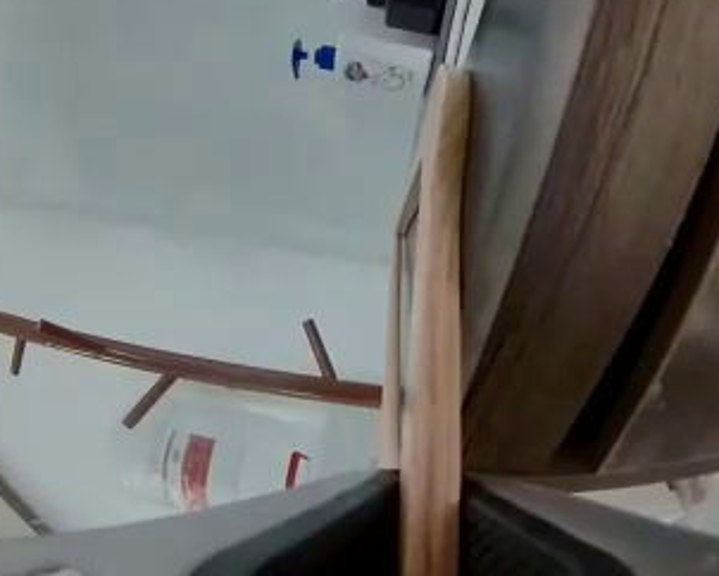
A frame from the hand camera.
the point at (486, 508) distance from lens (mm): 81
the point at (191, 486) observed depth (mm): 671
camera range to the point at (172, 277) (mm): 701
